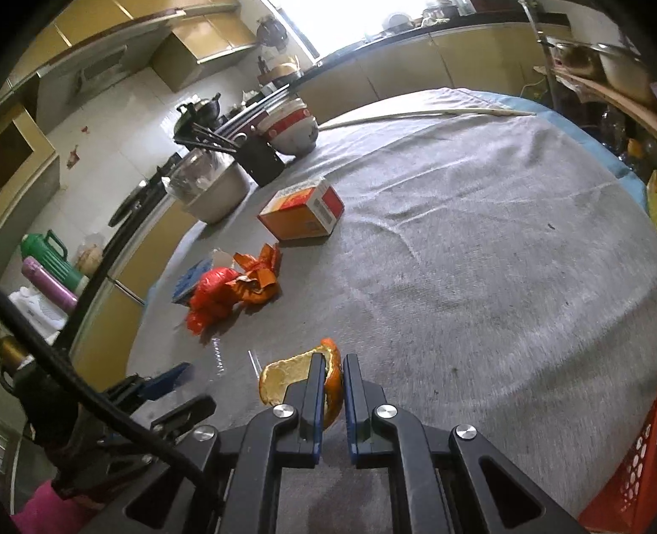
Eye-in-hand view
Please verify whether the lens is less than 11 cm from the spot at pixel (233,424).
no
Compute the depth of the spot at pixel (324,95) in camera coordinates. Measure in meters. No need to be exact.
~1.30 m
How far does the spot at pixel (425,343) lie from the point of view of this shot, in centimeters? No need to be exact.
~15 cm
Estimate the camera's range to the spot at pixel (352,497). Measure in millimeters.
~101 mm
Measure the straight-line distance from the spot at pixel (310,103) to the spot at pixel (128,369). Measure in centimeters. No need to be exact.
~158 cm
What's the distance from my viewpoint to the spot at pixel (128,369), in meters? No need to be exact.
~0.37 m
